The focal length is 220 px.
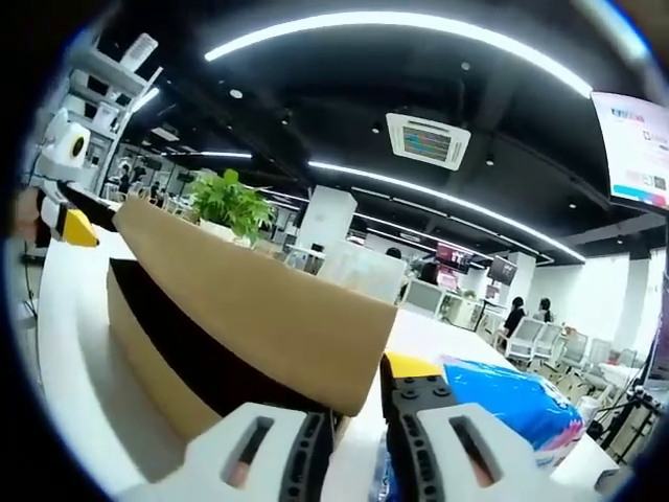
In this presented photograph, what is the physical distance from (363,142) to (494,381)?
3562mm

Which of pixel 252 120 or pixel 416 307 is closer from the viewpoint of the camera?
pixel 416 307

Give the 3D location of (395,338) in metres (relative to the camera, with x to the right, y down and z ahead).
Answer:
(0.120, 0.235, 0.583)

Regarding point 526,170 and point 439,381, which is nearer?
point 439,381

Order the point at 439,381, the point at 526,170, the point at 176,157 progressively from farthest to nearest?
the point at 176,157, the point at 526,170, the point at 439,381

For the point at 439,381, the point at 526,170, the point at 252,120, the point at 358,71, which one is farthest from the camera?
the point at 252,120

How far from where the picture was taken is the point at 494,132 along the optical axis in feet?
6.037

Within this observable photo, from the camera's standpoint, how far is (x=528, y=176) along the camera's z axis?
7.232ft

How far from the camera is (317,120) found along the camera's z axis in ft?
9.353

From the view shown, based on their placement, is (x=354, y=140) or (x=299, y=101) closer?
(x=299, y=101)

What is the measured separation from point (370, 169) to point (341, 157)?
61.6cm

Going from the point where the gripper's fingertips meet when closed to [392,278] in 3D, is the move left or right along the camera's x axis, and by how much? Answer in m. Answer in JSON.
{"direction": "right", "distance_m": 0.208}

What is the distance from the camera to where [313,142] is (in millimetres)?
3576

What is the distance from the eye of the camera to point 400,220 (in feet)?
17.166

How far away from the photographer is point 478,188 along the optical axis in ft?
10.451

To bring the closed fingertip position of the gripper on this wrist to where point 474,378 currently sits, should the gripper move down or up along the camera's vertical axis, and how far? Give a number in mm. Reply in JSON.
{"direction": "down", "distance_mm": 39}

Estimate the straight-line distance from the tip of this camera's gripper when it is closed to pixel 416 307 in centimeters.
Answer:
250.2

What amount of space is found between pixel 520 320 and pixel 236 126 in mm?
5679

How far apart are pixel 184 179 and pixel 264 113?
345.4 centimetres

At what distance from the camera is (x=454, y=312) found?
16.730 ft

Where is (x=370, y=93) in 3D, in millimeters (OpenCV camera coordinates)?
(200, -1847, 2030)

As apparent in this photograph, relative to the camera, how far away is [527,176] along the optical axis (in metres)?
2.214

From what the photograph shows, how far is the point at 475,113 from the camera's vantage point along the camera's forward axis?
1.728m

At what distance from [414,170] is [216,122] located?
157.27 inches

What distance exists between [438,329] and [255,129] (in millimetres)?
4309

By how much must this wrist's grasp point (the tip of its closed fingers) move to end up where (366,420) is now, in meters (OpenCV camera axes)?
(0.005, 0.145, 0.082)

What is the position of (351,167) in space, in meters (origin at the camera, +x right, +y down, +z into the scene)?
(-0.026, -1.748, 4.200)
